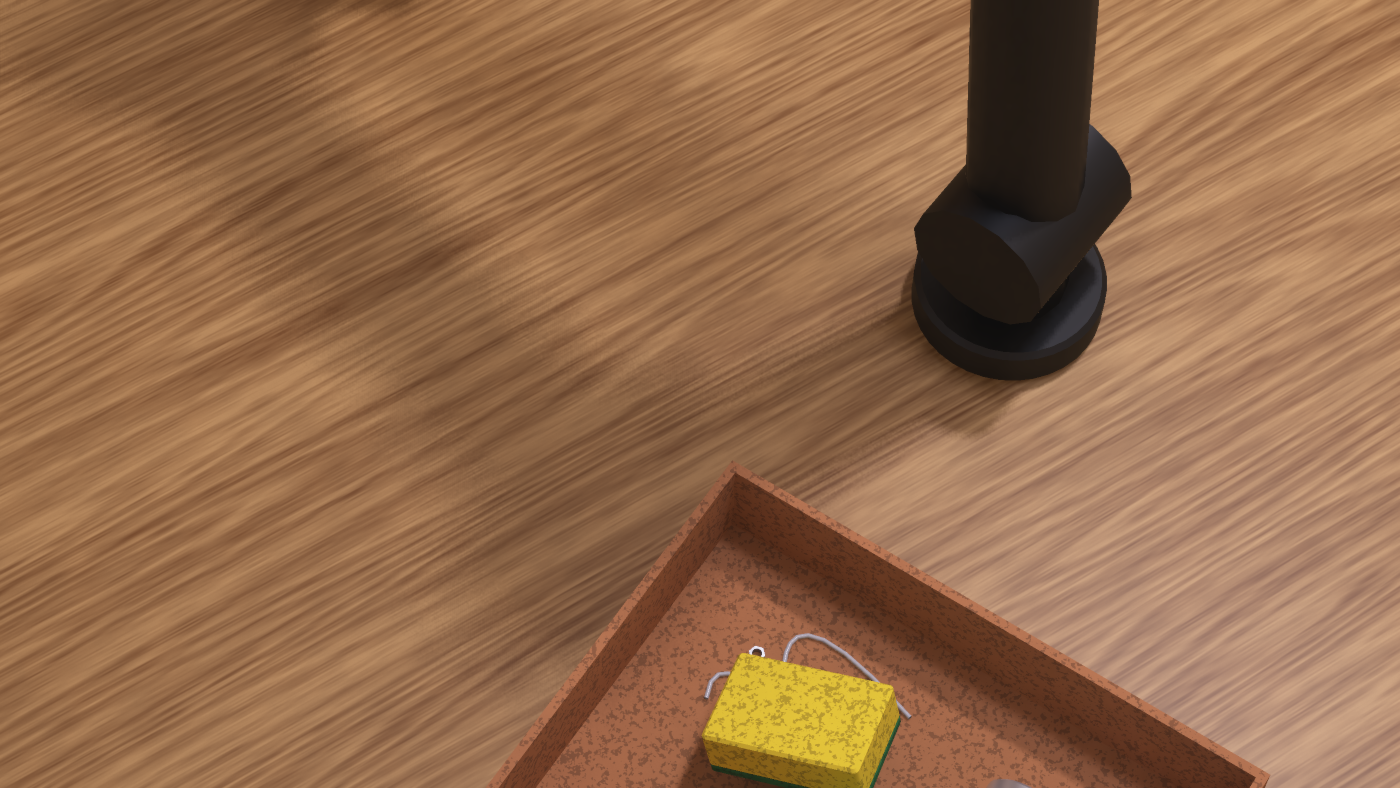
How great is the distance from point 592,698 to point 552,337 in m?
0.289

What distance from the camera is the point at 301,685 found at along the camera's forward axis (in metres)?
2.109

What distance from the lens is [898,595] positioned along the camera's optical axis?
2.107m

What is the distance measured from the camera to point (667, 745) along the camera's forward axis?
2.090 meters

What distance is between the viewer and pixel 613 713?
210.0cm

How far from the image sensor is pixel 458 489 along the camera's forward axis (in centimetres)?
218.5

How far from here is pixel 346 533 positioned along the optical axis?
7.107 ft

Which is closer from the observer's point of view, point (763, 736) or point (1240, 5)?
point (763, 736)

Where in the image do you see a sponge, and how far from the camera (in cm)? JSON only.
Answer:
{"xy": [800, 726], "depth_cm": 201.6}

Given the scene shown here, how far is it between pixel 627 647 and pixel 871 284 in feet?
1.128

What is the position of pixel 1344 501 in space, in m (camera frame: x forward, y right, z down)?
(2.193, 0.438, 0.073)

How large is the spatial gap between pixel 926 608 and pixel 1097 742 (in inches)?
5.55

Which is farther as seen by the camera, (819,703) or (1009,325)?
(1009,325)

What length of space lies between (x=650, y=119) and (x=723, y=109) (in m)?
0.054

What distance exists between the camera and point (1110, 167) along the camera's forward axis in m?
2.149

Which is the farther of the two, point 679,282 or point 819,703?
point 679,282

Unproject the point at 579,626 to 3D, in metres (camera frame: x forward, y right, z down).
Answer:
(2.135, -0.080, 0.154)

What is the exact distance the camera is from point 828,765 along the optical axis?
199.4 centimetres
